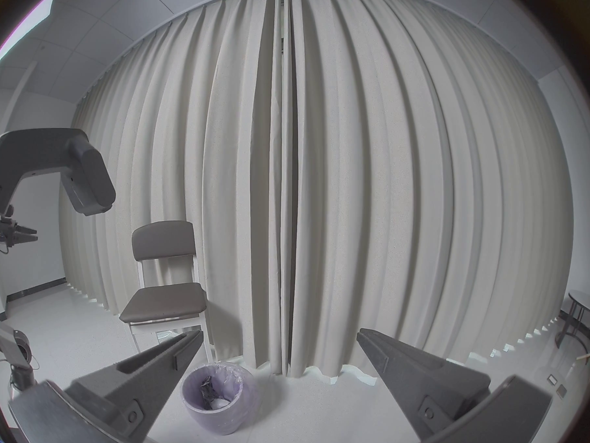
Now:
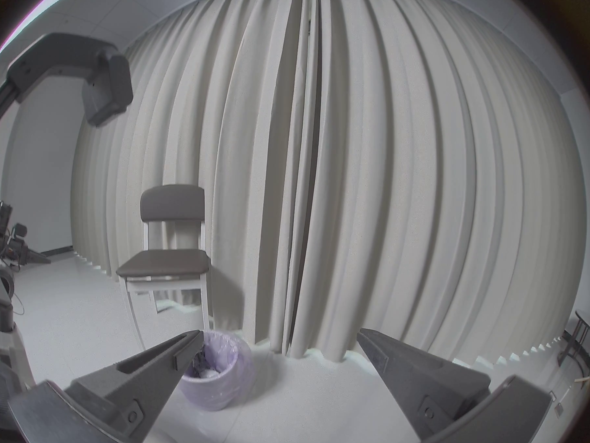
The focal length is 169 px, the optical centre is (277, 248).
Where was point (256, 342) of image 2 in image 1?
[257, 366]
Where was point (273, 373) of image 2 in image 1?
[277, 393]
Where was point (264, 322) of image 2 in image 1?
[263, 346]
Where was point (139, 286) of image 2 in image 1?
[143, 328]
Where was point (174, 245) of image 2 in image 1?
[169, 280]
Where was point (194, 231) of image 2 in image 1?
[187, 264]
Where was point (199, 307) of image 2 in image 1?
hidden
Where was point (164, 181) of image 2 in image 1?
[152, 217]
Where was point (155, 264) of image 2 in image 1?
[155, 306]
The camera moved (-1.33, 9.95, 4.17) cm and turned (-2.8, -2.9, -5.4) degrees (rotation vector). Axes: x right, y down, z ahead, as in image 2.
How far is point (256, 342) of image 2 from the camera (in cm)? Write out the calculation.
Match in image 1: (257, 366)
Lens distortion: too large to triangulate
Estimated depth ≈ 80.1 cm
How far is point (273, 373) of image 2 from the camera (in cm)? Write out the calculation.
Match in image 1: (277, 393)
Lens distortion: too large to triangulate
Estimated depth ≈ 65.1 cm
